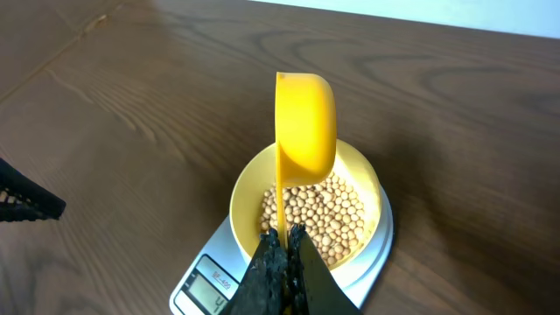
Query: Depth of the spot at pixel (98, 252) from the viewer?
A) 14 inches
B) 47 inches
C) 25 inches
Result: A) 14 inches
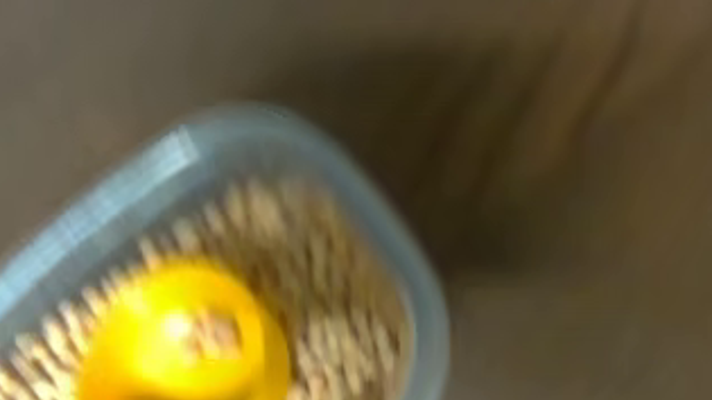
Query: Depth of the spot at pixel (328, 218) from the viewer?
A) 9 inches
B) 5 inches
C) 38 inches
D) 19 inches
Result: A) 9 inches
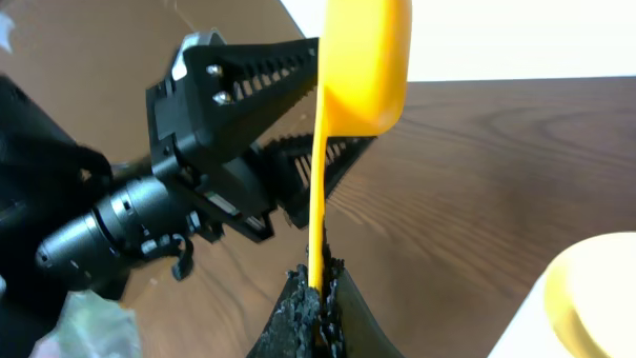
Query: Depth of the spot at pixel (334, 159) from the viewer?
A) 9 inches
B) 5 inches
C) 15 inches
D) 3 inches
Result: A) 9 inches
